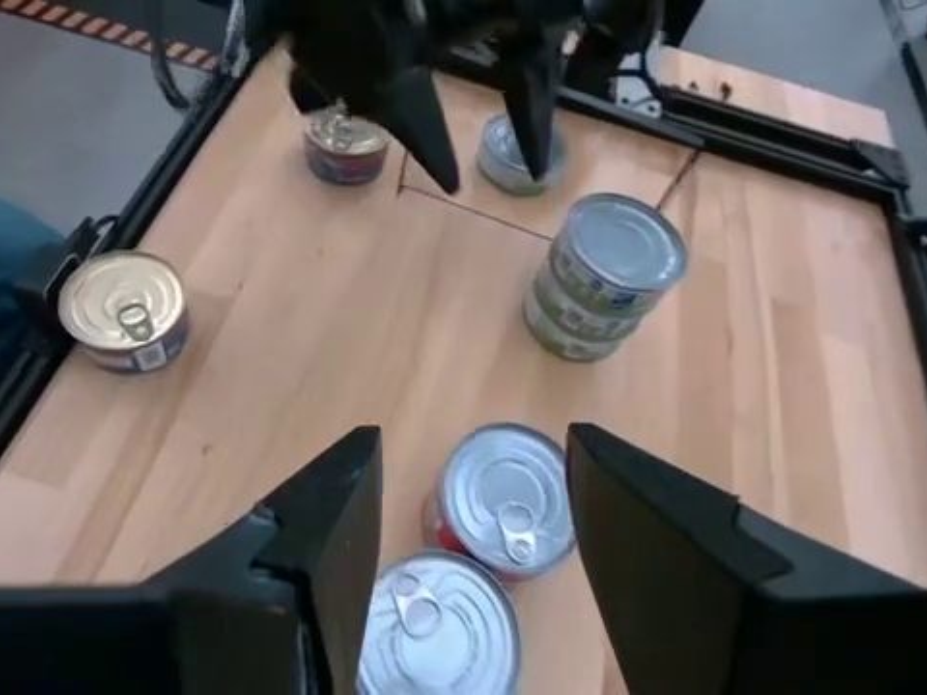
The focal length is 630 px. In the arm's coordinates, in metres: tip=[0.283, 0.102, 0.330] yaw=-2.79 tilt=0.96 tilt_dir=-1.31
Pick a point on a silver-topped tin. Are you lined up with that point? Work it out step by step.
Silver-topped tin: at (497, 504)
Going straight down, the gripper lands at: (352, 681)
Error right in the picture ~ 0.070 m
Error up in the picture ~ 0.077 m
Picture right, in the arm's axes = (cos(yaw), sin(yaw)) = (cos(-2.79), sin(-2.79)) = (-0.939, -0.344)
Picture up, in the arm's axes = (-sin(yaw), cos(yaw)) = (0.344, -0.939)
Move = error right * picture right + error up * picture up = 0.070 * (-0.939, -0.344) + 0.077 * (0.344, -0.939) = (-0.039, -0.096) m
Target = tip + move = (0.283, 0.102) + (-0.039, -0.096) = (0.244, 0.006) m
Length of the move = sqrt((-0.039)**2 + (-0.096)**2) = 0.104 m
Lined up (within 0.02 m)? 0.104 >= 0.02, so no
